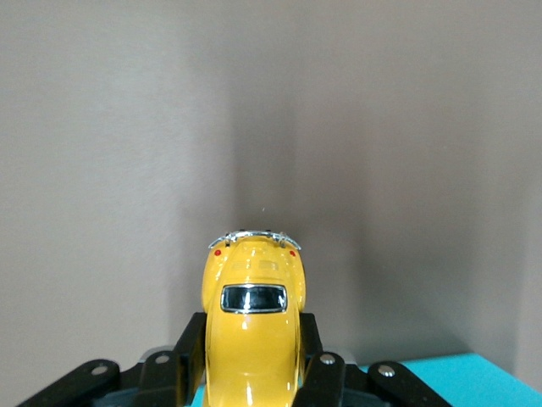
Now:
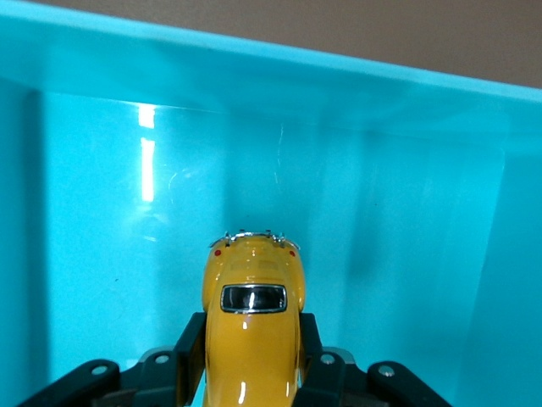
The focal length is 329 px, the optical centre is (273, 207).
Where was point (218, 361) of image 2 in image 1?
moved
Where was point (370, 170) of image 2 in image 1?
hidden
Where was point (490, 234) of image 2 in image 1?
out of view
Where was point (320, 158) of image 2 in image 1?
hidden
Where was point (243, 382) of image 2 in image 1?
moved
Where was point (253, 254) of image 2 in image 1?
moved
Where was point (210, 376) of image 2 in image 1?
moved
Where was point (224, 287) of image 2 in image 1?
moved
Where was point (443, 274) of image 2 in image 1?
out of view
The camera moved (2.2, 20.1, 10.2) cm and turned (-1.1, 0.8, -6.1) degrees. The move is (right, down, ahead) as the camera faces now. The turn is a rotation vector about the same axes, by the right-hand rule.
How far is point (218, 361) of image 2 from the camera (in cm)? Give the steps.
Same point in image 1: it moved, so can't triangulate
Estimated depth ≈ 12.5 cm
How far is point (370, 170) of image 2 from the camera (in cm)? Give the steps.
Same point in image 1: hidden, so can't triangulate
Estimated depth ≈ 20.4 cm
